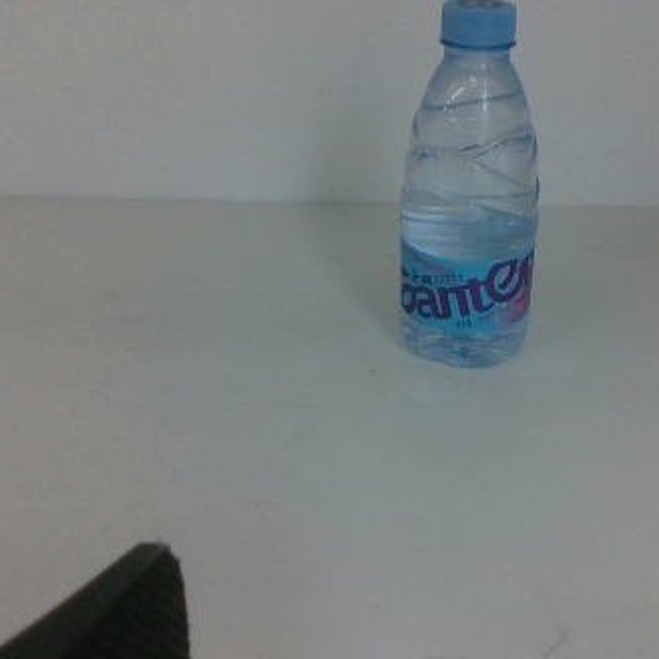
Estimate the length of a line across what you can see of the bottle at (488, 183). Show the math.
Real size ≈ 6.4 cm
Edge pixels: (402, 183), (539, 183)
Apparent size = 539 - 402 = 137 px
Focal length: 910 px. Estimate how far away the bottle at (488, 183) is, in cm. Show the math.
Distance = focal length * real size / apparent size = 910 * 6.4 / 137 = 42.5 cm
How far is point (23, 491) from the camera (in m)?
0.38
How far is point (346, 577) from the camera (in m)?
0.33
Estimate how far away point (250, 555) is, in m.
0.34
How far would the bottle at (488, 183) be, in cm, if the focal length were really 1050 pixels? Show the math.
Distance = focal length * real size / apparent size = 1050 * 6.4 / 137 = 49.1 cm
